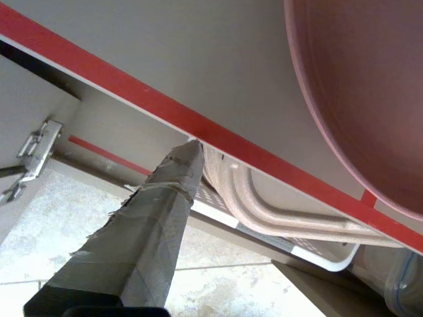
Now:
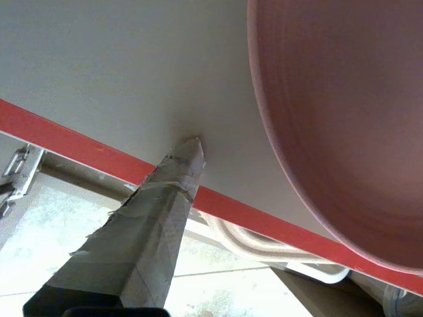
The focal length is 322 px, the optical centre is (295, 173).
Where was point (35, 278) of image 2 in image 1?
[38, 268]
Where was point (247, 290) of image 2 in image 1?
[248, 285]
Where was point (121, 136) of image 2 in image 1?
[163, 80]
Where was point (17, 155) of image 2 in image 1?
[31, 137]
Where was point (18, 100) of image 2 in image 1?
[75, 39]
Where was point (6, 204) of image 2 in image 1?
[18, 185]
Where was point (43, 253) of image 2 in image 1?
[47, 242]
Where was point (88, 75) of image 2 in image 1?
[136, 21]
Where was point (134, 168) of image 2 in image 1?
[173, 111]
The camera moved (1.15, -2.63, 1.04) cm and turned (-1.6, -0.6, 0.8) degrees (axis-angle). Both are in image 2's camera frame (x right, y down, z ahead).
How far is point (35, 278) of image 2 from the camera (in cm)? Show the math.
In image 1: (38, 268)
Lens distortion: too large to triangulate
Depth ≈ 52.2 cm
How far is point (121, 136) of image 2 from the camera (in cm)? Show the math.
In image 1: (163, 80)
Lens distortion: small
Without the rotation = (163, 80) rotated by (1.6, 0.6, -0.8) degrees = (164, 72)
Shift in y = 72 − 136 = -64 px
Pixels from centre = 72 − 173 = -101 px
Depth = (focal length × move down − pixels from centre × move ahead) ÷ shift = (322 × (-2.63) − (-101) × 1.04) ÷ (-64) = (-846.86 − (-105.04)) ÷ (-64) = -741.82 ÷ (-64) = 11.6 cm
